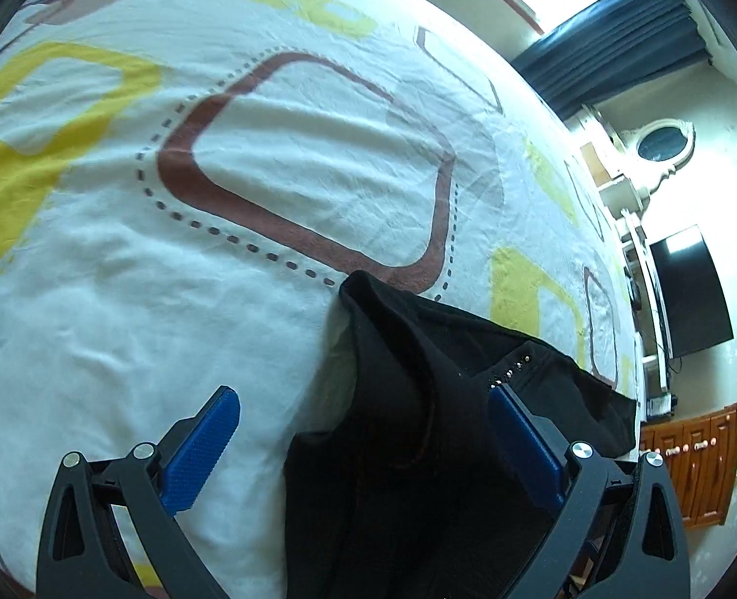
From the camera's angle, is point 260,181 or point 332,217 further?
point 332,217

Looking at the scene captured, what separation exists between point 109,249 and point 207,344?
72 mm

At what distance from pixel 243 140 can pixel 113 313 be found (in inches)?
5.13

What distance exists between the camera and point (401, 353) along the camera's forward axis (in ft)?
0.50

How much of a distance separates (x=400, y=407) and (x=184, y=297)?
11.7 centimetres

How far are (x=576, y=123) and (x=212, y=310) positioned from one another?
335.8 cm

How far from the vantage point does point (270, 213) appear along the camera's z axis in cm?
16.0

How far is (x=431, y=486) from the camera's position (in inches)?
5.52

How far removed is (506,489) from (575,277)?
1.321 feet

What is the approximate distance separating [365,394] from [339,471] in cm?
4.3

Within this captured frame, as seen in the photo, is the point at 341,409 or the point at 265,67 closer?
the point at 341,409

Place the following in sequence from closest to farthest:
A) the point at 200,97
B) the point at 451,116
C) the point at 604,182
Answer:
the point at 200,97 < the point at 451,116 < the point at 604,182

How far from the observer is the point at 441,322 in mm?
197

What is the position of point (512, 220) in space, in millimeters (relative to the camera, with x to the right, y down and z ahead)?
(171, -95, 322)

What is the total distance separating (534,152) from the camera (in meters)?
0.51

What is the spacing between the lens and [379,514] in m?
0.13

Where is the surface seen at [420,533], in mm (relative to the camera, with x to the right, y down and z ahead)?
(30, 134, 132)

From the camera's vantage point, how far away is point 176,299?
121 millimetres

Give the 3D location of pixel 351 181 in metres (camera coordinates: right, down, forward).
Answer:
(-0.012, -0.082, 0.199)

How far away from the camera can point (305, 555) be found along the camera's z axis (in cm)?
10.8

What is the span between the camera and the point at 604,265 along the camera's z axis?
2.017 ft

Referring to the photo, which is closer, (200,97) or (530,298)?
(200,97)

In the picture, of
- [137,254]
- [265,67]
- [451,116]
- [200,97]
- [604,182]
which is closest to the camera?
[137,254]
